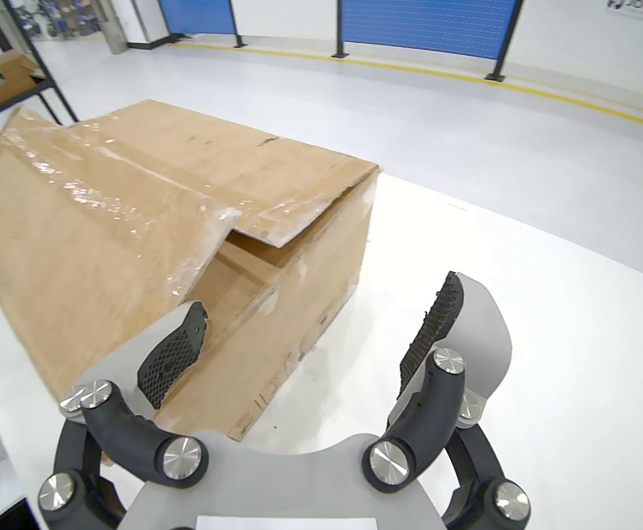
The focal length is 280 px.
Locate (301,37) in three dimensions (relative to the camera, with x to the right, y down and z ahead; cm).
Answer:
(-23.0, -237.1, 288.6)

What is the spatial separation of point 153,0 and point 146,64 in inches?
45.61

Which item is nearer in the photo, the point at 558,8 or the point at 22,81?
the point at 22,81

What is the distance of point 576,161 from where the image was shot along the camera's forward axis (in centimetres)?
159.9

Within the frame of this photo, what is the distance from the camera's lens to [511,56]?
214.9 cm

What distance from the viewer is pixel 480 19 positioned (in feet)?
6.86

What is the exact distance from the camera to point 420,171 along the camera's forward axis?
1562mm

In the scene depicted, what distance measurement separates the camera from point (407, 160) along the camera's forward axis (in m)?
1.62

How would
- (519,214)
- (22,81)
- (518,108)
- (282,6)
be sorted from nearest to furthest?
(22,81) < (519,214) < (518,108) < (282,6)

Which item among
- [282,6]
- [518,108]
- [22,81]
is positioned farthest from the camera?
[282,6]

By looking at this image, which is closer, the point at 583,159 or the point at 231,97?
the point at 583,159

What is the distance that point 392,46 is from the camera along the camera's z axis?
253.1 centimetres

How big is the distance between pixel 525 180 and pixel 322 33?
97.58 inches

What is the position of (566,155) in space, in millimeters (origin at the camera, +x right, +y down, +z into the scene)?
(1389, -619, 1634)

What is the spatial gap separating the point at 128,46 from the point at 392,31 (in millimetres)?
3716

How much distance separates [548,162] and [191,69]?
3.25 m

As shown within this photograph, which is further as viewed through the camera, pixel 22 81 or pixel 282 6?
pixel 282 6

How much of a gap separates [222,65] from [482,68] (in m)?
2.44

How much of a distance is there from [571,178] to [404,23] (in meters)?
1.92

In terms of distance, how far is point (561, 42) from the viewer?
75.86 inches

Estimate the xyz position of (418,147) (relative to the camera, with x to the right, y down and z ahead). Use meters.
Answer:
(0.548, -0.683, 1.704)

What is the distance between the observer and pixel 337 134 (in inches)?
72.12

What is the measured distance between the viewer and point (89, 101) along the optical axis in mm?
2432
